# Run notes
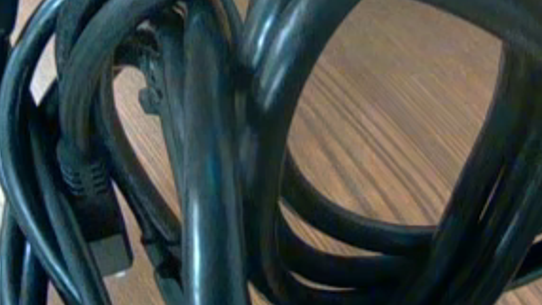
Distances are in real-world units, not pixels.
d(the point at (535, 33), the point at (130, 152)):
8 centimeters
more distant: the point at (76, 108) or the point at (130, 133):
The point at (130, 133)
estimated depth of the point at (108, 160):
13 centimeters
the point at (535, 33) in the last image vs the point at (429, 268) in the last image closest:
The point at (535, 33) in the last image
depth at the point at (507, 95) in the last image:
9 centimeters
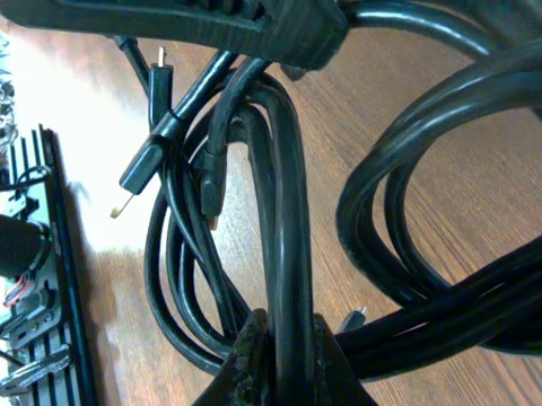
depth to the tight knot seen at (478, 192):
29 centimeters
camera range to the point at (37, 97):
60 centimeters
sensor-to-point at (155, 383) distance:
35 centimeters
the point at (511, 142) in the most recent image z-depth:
29 centimeters
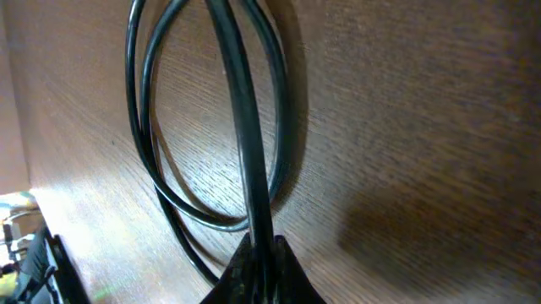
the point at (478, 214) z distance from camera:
7 centimeters
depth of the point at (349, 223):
9 centimeters
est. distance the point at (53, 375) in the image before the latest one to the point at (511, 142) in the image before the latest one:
47 centimeters
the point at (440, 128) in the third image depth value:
7 centimeters
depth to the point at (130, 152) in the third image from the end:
13 centimeters
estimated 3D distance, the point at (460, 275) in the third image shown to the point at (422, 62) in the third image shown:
6 centimeters
